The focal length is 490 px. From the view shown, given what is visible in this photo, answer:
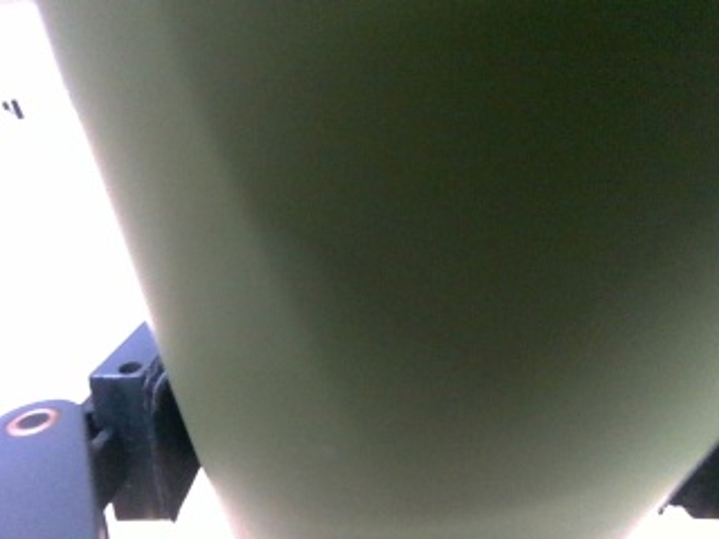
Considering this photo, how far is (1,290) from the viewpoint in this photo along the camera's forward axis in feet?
0.842

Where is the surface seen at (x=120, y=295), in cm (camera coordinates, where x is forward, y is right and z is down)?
(25.6, -12.5, 1.4)

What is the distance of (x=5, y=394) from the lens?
201 mm

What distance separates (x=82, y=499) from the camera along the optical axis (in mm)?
56

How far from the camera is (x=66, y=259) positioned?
280 millimetres

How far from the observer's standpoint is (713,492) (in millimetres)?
74

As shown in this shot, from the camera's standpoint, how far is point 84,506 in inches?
2.16

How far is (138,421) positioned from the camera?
7.0cm

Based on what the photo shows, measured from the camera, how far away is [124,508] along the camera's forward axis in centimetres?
7.6

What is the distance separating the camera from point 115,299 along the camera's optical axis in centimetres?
25.2
